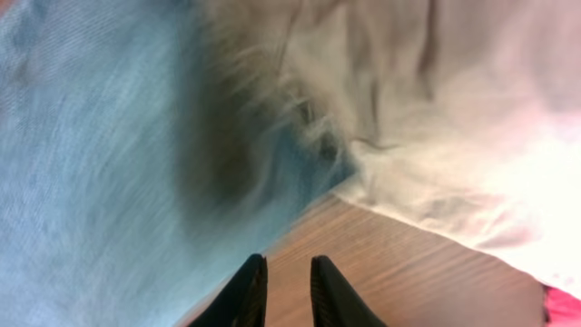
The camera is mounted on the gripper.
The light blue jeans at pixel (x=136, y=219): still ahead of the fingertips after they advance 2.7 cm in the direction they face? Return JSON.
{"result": true}
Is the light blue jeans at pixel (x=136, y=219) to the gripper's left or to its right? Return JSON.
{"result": "left"}
